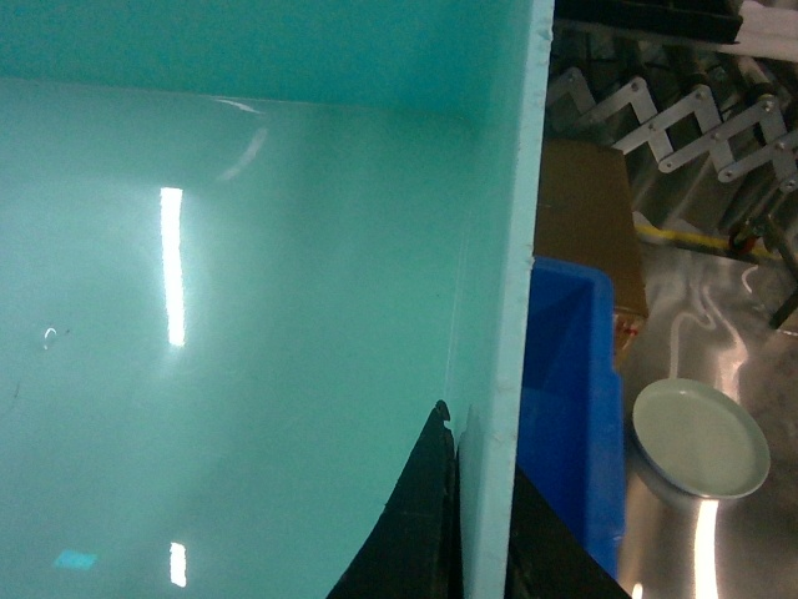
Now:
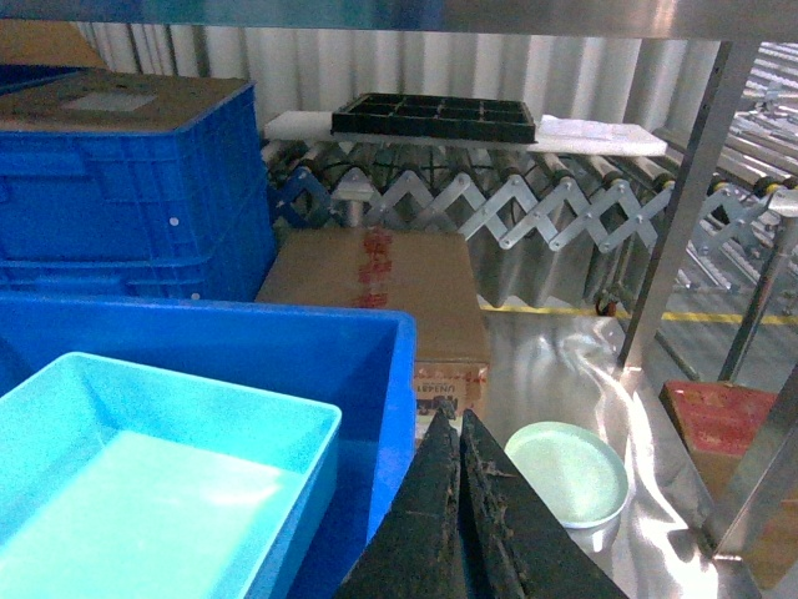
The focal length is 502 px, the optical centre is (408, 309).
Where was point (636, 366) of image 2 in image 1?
[792, 330]
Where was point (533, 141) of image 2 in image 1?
[733, 41]
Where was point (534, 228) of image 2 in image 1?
[705, 153]
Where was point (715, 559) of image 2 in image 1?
out of view
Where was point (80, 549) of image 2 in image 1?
hidden
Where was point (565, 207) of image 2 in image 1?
[754, 132]
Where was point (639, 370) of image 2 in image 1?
[793, 334]
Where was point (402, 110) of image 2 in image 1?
out of view
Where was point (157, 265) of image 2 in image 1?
hidden
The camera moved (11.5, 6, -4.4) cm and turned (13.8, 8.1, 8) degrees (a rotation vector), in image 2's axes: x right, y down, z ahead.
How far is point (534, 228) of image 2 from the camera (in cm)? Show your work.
Match in image 1: (705, 153)
Lens distortion: small
Corrected for the turn = (705, 153) rotated by (-13.8, -8.1, -8) degrees = (591, 254)
Shift in x = 591 − 534 = 57 px
Pixels from centre = 591 − 408 = 183 px
Depth = (focal length × move right − pixels from centre × move ahead) / shift = (502 × 11.5 − 183 × (-4.4)) / 57 = (5773 − (-805.2)) / 57 = 6578.2 / 57 = 115.4 cm
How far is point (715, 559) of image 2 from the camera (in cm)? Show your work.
Match in image 1: out of view, so can't triangulate
Depth ≈ 66.2 cm
